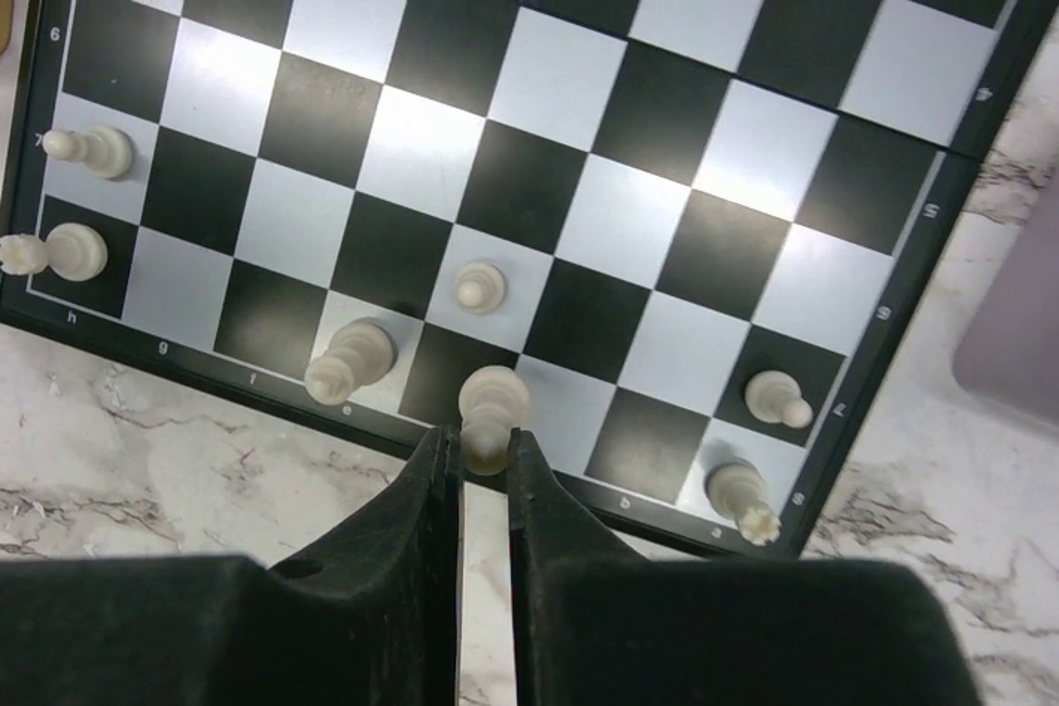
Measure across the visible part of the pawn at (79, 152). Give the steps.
Actual size: about 2.3 cm
Endpoints: (46, 152), (131, 152)
Size in the image = 131 - 46 = 85 px
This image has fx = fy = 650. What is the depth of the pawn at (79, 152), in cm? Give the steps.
Distance from the camera = focal length * actual size / size in the image = 650 * 2.3 / 85 = 17.6 cm
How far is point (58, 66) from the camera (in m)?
0.192
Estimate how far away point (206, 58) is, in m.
0.189
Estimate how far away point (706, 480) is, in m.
0.207
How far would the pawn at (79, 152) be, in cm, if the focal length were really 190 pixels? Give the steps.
Distance from the camera = focal length * actual size / size in the image = 190 * 2.3 / 85 = 5.1 cm
